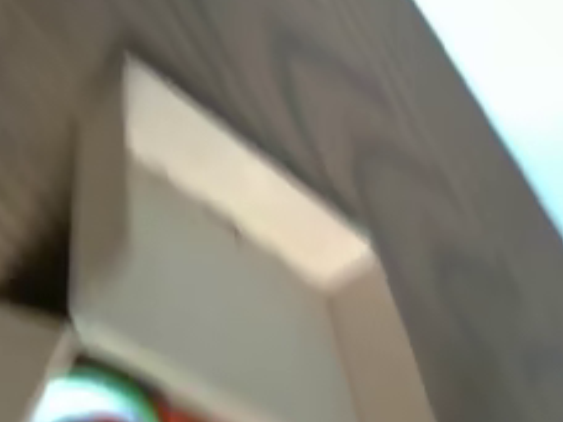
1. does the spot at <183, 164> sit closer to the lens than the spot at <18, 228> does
no
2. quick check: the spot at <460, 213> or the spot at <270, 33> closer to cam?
the spot at <270, 33>
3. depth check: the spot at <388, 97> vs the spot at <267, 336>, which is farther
the spot at <388, 97>
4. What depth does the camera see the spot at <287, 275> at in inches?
20.9 inches
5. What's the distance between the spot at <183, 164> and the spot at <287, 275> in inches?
4.1 inches
